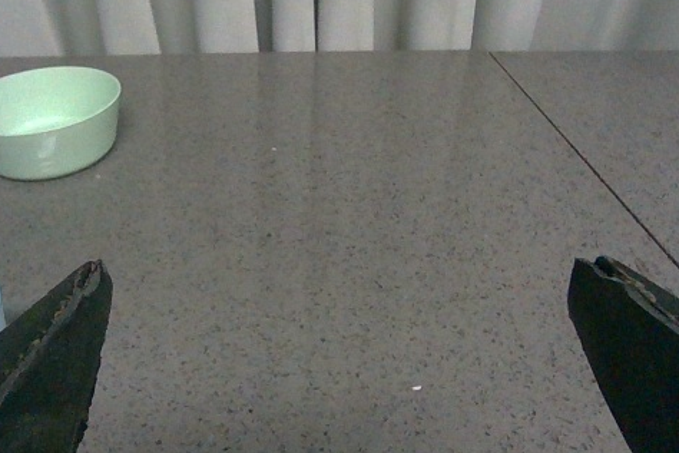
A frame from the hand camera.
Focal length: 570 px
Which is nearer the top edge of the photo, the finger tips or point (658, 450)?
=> The finger tips
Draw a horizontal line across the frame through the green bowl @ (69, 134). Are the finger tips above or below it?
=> Below
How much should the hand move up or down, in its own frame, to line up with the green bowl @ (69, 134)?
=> Down: 4.7 inches
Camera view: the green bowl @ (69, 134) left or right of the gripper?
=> Left
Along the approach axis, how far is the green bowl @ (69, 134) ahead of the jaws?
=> 10.4 inches
